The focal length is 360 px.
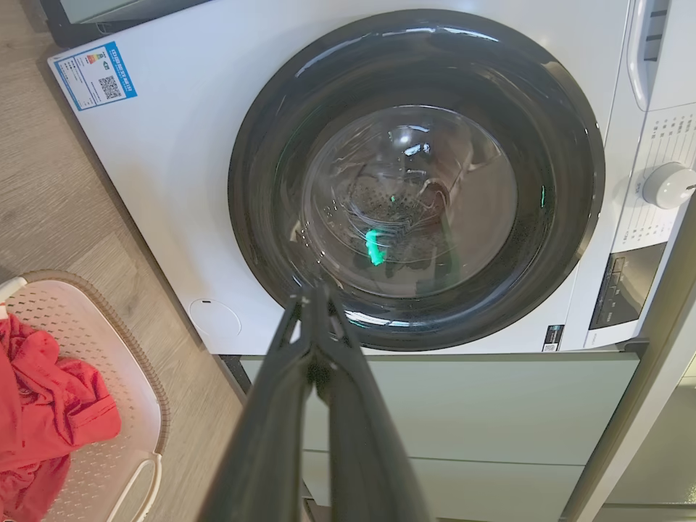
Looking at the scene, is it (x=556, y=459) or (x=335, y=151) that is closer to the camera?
(x=335, y=151)

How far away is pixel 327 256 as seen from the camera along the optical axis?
0.565 meters

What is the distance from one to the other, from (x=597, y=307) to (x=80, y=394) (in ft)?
2.457

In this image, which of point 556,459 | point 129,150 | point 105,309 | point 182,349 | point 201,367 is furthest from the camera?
point 556,459

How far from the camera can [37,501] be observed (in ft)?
1.229

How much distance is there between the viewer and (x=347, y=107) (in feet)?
1.396

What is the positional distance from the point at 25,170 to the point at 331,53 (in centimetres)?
43.5

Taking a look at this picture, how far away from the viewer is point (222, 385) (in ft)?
2.862

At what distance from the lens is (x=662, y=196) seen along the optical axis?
1.459ft

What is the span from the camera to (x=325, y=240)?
1.823 feet

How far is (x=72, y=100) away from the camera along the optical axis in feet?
1.544

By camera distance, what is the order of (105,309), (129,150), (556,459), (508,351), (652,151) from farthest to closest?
(556,459) > (508,351) > (129,150) > (652,151) > (105,309)

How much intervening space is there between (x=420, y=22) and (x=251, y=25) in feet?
0.620

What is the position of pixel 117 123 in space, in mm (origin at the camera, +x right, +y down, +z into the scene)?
(-335, -199, 481)

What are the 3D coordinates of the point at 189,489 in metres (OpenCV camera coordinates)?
(-0.333, 0.481, 0.725)

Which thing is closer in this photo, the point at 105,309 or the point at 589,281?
the point at 105,309

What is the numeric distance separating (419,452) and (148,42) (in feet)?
3.390

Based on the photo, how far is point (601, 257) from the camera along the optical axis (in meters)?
0.519

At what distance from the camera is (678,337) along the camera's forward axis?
606 millimetres

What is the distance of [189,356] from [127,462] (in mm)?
333

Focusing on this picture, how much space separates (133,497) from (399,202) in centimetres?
50.5

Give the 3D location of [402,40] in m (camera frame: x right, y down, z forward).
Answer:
(0.056, -0.224, 0.357)

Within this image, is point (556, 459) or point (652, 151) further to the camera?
point (556, 459)
